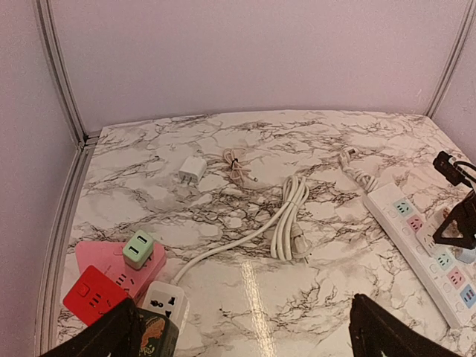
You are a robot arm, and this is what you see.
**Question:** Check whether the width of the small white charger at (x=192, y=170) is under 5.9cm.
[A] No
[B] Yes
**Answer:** [B] Yes

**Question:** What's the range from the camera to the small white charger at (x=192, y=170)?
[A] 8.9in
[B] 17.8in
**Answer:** [B] 17.8in

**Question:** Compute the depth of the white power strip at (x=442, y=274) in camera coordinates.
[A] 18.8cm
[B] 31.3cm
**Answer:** [B] 31.3cm

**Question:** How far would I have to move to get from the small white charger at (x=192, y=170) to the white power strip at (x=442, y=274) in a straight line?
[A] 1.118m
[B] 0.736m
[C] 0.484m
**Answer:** [C] 0.484m

